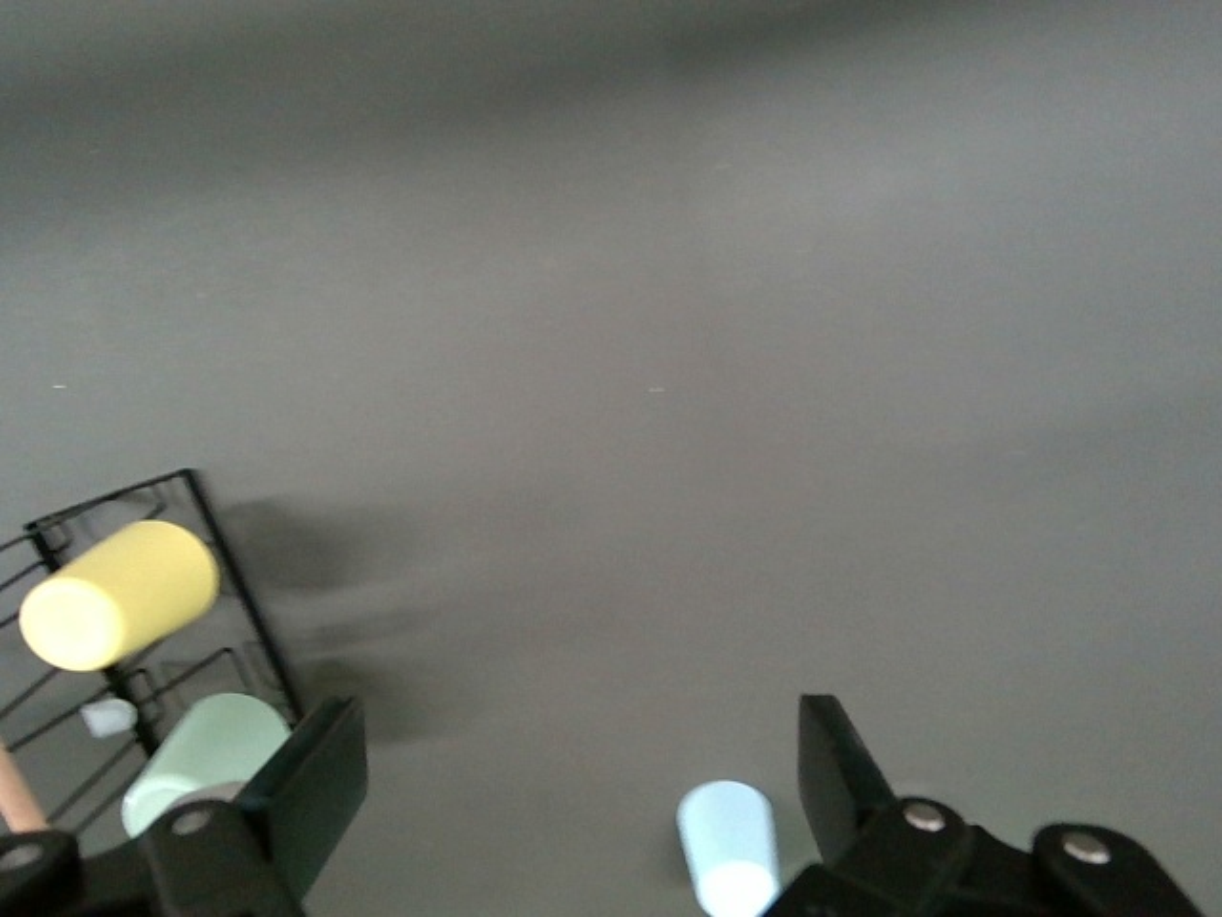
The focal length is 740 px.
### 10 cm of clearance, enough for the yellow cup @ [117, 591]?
Yes.

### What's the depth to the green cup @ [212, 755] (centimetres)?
46.2

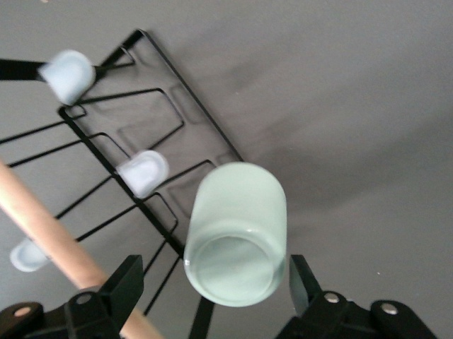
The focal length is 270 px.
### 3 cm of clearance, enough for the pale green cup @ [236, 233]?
No.

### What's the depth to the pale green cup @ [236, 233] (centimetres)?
14.5

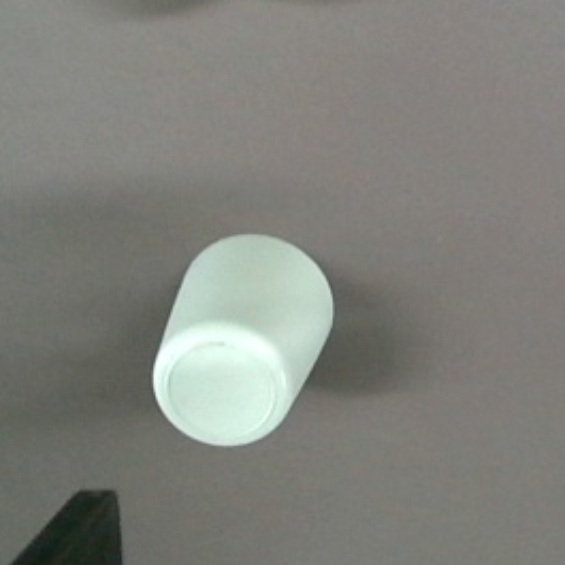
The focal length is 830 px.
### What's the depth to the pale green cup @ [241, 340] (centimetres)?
31.5

